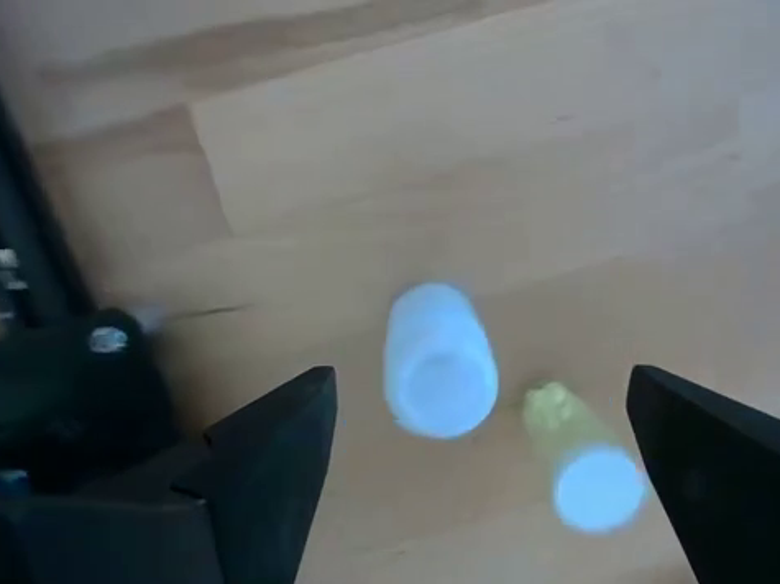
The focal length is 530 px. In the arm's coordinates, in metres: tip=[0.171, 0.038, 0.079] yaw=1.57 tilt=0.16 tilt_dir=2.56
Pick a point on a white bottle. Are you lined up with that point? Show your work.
White bottle: at (442, 369)
Where the gripper would land: (454, 337)
Offset right in the image ≈ -0.003 m
Offset up in the image ≈ -0.008 m
Image right, in the arm's axes = (cos(yaw), sin(yaw)) = (cos(1.57), sin(1.57)) = (0.001, 1.000)
Image up, in the arm's axes = (-sin(yaw), cos(yaw)) = (-1.000, 0.001)
Move = offset right · image right + offset up · image up = -0.003 · (0.001, 1.000) + (-0.008) · (-1.000, 0.001) = (0.008, -0.003) m
New position = tip + move = (0.171, 0.038) + (0.008, -0.003) = (0.179, 0.035) m
Distance to move = √(0.008² + (-0.003)²) = 0.009 m
Lined up (within 0.02 m)? 0.009 < 0.02, so yes
